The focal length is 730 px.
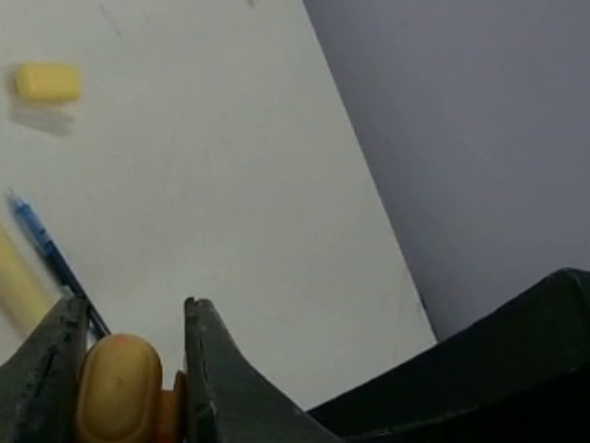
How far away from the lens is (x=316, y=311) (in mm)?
618

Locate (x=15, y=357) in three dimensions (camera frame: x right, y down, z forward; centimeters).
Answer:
(-4.1, 2.0, 10.4)

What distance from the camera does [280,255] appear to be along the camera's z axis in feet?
1.958

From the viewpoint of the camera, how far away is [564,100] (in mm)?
682

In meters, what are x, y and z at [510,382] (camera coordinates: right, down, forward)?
(0.043, 0.032, 0.157)

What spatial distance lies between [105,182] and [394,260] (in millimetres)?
359

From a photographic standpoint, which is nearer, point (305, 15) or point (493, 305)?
point (305, 15)

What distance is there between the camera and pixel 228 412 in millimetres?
88

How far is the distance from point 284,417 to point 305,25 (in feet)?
2.145

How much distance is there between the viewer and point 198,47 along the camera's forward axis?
0.571 metres

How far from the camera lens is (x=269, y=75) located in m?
0.640

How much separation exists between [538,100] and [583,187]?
89 mm

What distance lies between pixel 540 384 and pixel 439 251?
2.113 feet

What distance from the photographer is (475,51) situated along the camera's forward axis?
70.4 centimetres

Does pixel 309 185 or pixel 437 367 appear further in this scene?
pixel 309 185

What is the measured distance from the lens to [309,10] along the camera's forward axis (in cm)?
76.8

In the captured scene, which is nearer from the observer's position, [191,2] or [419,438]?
[419,438]

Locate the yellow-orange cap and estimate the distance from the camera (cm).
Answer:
(122, 410), 11.4 cm
